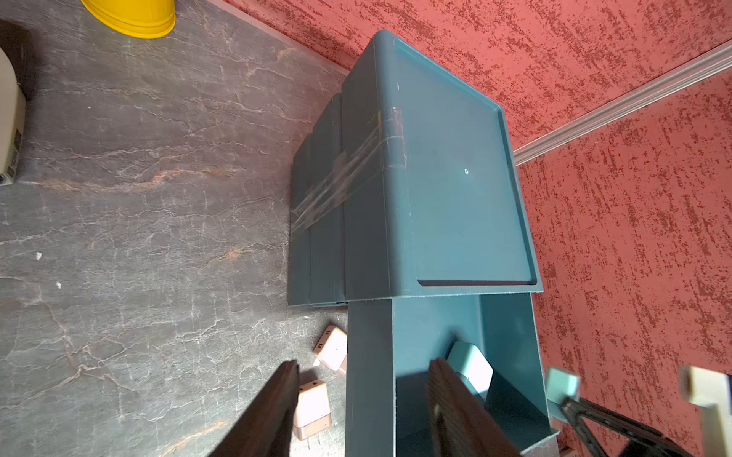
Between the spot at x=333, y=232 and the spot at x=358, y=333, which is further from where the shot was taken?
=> The spot at x=333, y=232
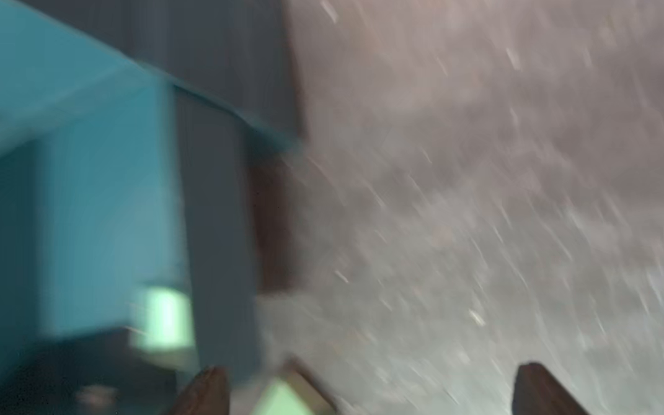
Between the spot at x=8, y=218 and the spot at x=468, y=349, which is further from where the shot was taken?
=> The spot at x=8, y=218
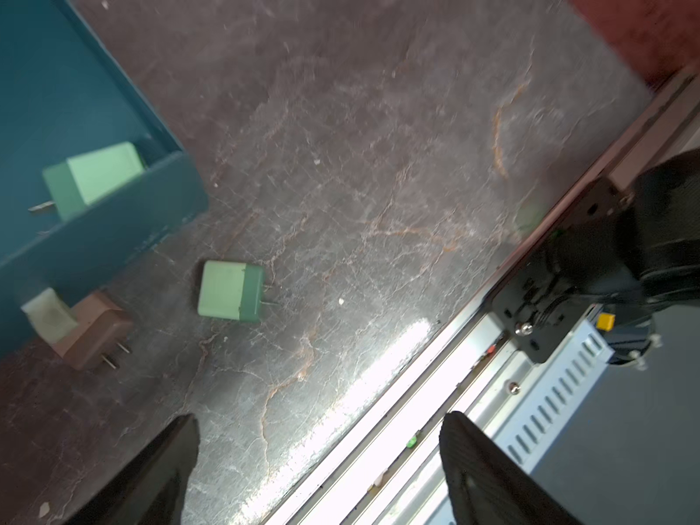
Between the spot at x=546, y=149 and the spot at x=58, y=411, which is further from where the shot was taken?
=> The spot at x=546, y=149
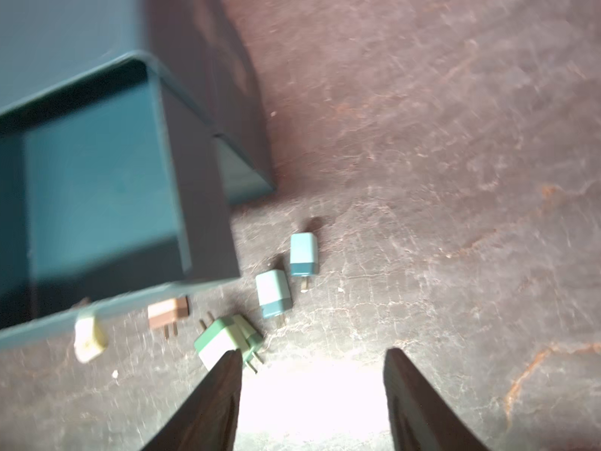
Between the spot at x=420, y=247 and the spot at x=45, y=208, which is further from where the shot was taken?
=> The spot at x=420, y=247
